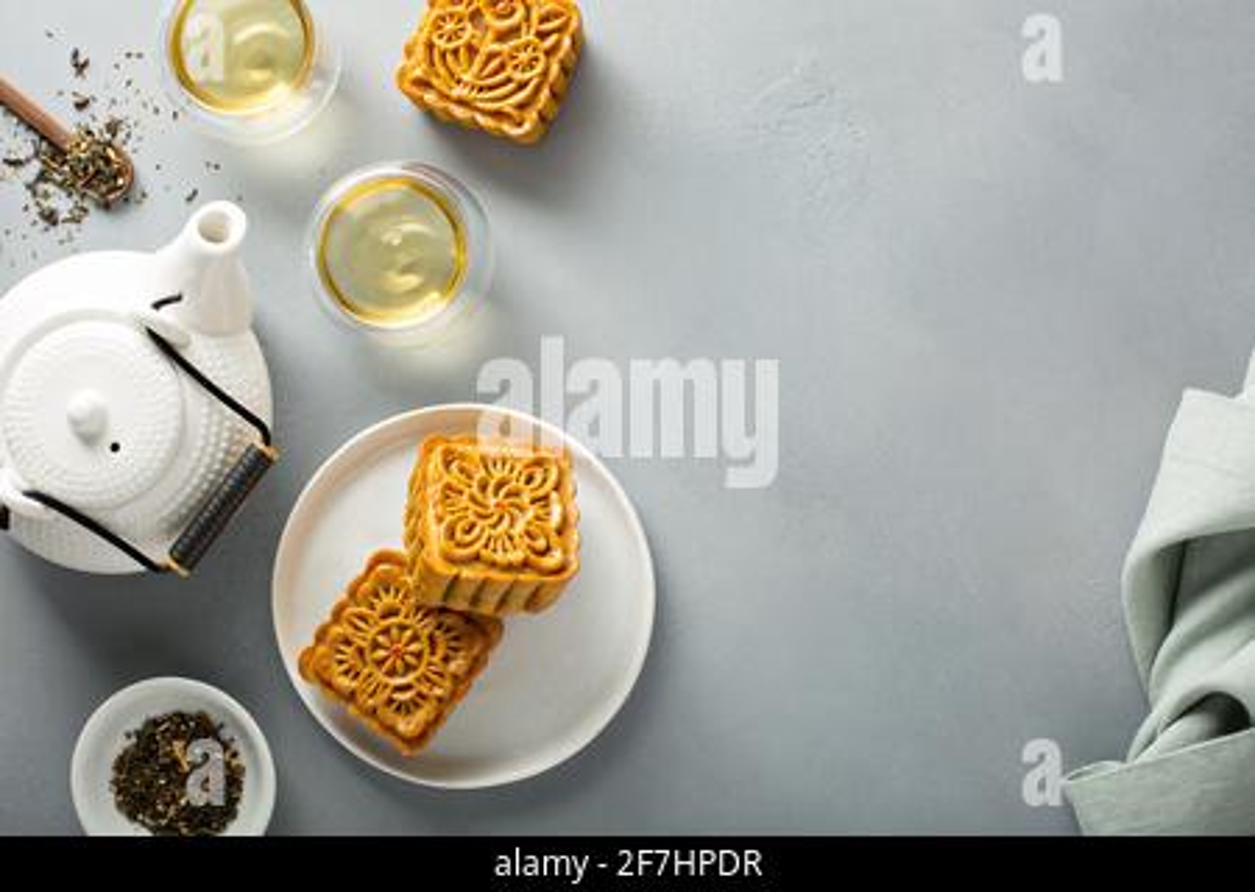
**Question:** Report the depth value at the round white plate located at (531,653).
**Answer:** 107.4 centimeters or so.

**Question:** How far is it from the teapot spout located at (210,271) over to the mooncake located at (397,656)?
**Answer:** roughly 19.8 centimeters

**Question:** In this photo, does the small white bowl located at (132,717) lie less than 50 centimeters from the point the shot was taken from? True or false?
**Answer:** False.

